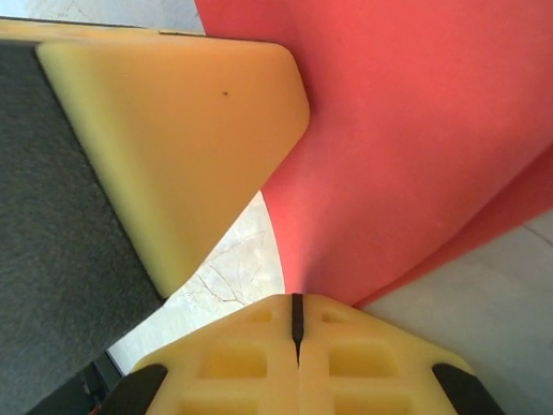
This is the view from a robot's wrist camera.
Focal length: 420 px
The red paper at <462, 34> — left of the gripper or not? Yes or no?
no
